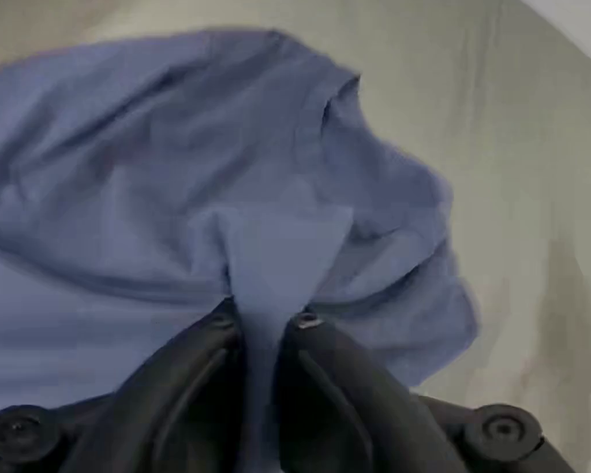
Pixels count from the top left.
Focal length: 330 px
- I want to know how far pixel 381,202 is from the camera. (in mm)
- 232 millimetres
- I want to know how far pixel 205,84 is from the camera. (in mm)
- 226 millimetres
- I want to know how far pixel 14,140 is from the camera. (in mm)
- 163 millimetres
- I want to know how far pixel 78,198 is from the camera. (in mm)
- 173 millimetres
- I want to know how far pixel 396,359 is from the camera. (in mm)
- 191 millimetres
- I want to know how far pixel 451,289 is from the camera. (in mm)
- 220 millimetres
